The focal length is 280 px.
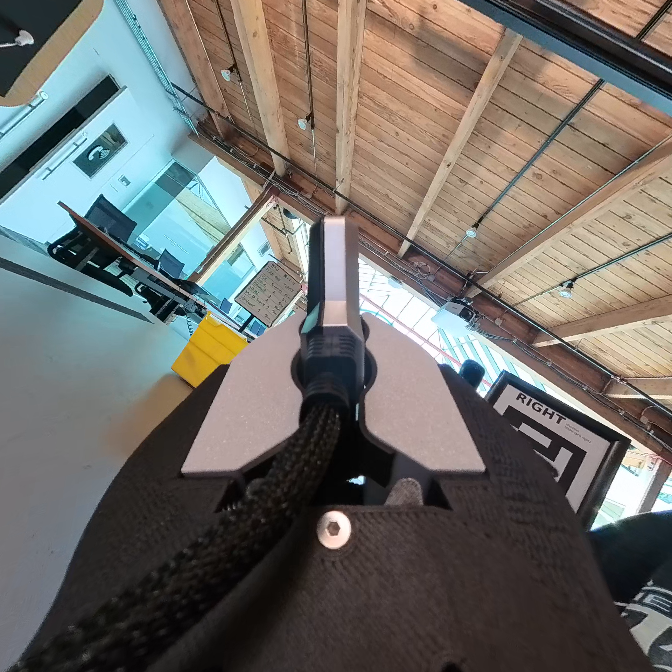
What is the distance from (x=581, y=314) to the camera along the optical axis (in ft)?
11.698

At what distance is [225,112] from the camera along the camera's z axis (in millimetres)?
4697

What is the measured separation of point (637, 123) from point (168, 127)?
592.9cm

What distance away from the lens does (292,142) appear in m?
4.336

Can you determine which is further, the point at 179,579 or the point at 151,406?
the point at 151,406

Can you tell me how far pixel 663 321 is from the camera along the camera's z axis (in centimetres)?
291.7

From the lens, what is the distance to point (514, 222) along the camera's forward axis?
3.074 metres

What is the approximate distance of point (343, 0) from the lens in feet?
6.934

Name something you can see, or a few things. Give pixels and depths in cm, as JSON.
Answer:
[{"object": "black HDMI plug", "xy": [329, 345], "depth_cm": 8.5}]

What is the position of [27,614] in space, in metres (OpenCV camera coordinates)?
(-0.107, 0.096, 0.097)

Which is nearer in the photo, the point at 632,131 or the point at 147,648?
the point at 147,648

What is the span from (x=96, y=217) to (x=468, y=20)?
10.788 feet

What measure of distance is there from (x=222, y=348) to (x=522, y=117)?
3.023 meters

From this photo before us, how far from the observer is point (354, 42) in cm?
244.2

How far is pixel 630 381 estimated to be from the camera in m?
3.859

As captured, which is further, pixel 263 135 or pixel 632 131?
pixel 263 135

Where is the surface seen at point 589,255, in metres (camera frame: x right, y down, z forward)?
(2.568, -0.814, 2.856)

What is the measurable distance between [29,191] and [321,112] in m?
3.812
